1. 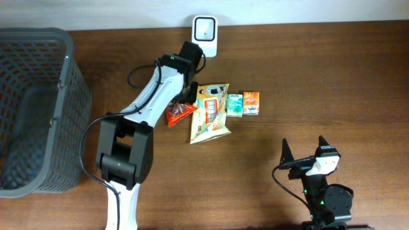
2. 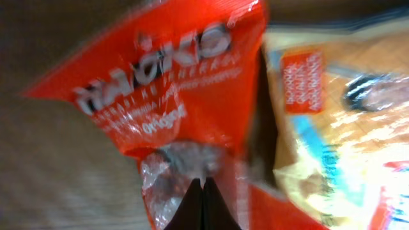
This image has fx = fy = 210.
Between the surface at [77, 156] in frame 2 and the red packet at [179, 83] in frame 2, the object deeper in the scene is the surface at [77, 156] in frame 2.
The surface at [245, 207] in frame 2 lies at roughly 15.1 centimetres from the camera.
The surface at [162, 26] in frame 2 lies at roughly 12.6 centimetres from the camera.
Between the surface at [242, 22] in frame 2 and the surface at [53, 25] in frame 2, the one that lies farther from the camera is the surface at [53, 25] in frame 2.
